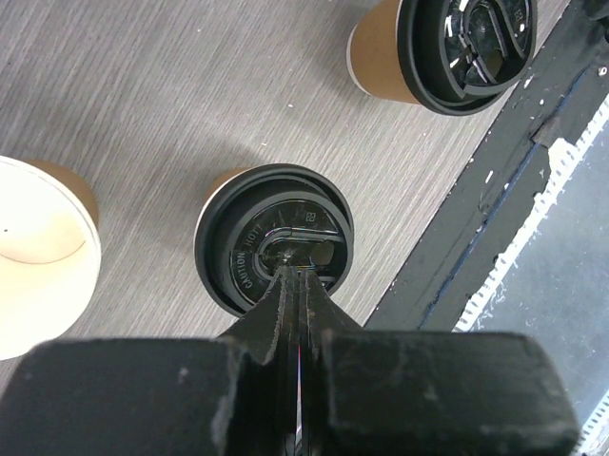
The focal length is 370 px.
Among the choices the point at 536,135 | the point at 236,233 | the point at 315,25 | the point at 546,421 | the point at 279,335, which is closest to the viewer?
the point at 546,421

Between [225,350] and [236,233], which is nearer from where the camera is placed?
[225,350]

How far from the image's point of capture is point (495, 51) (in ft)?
0.668

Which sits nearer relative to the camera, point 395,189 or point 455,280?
point 395,189

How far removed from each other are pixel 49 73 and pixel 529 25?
27.9 cm

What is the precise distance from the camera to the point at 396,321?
14.70 inches

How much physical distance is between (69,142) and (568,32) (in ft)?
1.425

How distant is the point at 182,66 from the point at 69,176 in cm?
10.0

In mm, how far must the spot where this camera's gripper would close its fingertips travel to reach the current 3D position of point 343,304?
207

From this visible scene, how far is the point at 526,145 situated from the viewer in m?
0.370

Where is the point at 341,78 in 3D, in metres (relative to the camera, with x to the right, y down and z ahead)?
(0.027, -0.117, 0.286)

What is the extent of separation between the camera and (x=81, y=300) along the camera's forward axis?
165mm

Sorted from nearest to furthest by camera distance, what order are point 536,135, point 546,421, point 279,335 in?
point 546,421 → point 279,335 → point 536,135

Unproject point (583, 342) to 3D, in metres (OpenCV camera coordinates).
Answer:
(0.376, 0.152, 0.498)

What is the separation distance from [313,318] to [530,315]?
0.448 m

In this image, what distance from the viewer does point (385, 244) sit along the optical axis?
0.344 m

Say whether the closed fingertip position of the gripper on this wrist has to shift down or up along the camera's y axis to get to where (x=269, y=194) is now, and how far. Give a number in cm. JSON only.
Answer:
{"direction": "up", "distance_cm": 3.5}

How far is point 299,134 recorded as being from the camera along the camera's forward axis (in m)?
0.287

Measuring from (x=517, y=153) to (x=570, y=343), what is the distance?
0.292 m

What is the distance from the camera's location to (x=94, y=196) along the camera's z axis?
0.239m

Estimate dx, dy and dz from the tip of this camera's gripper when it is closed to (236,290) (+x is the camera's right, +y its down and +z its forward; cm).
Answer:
(-3.0, 1.1, 3.3)

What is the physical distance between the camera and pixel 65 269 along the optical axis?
0.221 metres

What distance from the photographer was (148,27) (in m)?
0.234

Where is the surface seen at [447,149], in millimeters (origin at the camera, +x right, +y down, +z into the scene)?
(129, -73, 338)

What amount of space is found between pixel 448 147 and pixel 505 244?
0.135 metres

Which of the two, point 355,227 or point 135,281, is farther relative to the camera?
point 355,227

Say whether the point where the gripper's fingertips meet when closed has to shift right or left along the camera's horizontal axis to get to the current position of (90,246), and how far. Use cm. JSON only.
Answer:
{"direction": "left", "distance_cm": 9.0}
